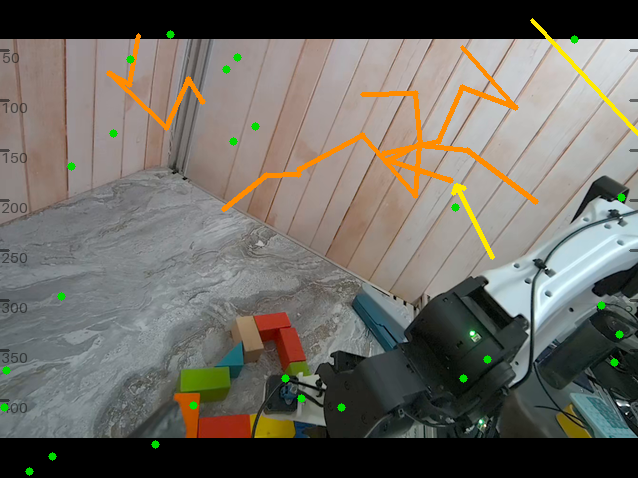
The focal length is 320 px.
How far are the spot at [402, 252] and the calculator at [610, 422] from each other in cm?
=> 54.9cm
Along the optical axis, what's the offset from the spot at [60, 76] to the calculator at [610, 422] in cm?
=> 14.8cm
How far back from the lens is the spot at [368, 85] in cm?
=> 67.4cm
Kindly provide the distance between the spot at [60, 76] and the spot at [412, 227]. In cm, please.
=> 71.1cm
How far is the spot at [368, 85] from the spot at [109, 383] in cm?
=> 64.8cm
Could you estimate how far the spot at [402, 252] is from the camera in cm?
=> 82.1cm
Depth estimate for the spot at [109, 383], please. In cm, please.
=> 41.1cm
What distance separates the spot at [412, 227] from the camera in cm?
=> 78.6cm
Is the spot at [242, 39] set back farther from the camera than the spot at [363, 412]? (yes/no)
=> Yes
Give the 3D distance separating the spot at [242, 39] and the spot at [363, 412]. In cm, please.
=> 72.2cm
